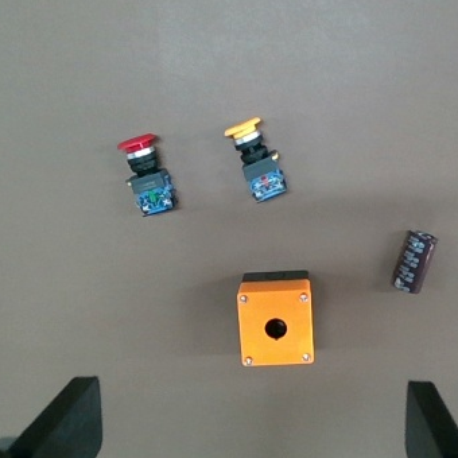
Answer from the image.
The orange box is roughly 7.1 centimeters across.
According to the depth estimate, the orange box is 50.5 centimeters from the camera.
